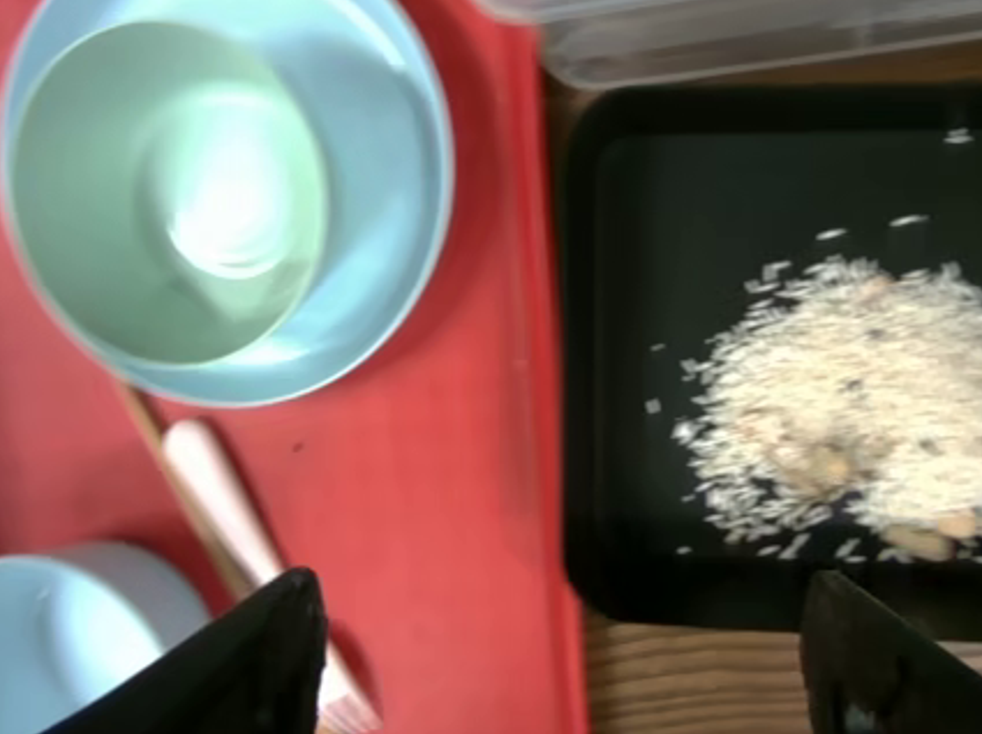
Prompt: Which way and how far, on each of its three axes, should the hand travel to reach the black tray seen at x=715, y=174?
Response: Right: 5.6 centimetres, up: 0.8 centimetres, forward: 20.8 centimetres.

